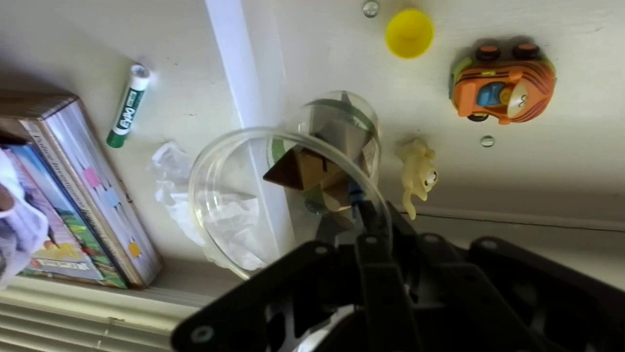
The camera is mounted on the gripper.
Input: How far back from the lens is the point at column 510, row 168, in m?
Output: Its depth is about 0.566 m.
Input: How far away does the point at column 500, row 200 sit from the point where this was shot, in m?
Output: It's 0.610 m away.
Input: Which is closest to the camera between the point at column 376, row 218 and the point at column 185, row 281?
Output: The point at column 376, row 218 is closer to the camera.
